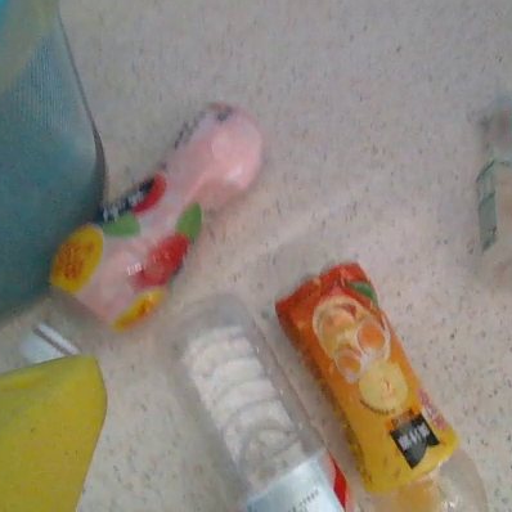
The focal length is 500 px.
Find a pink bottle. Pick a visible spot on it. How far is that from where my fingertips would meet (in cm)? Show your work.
Where the fingertips would meet: pixel (315, 386), depth ≈ 9.3 cm
Pink bottle: pixel (118, 261), depth ≈ 29.2 cm
Forward = object depth - fingertip depth = 29.2 - 9.3 = 19.9 cm
Right of the fingertips ≈ -11.2 cm
Down from the fingertips ≈ 0.0 cm
Distance = √(forward² + right² + down²) = √(19.9² + (-11.2)² + 0.0²) = 22.8 cm
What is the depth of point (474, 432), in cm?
33.5
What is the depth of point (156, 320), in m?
0.342
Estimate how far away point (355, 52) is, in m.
0.472
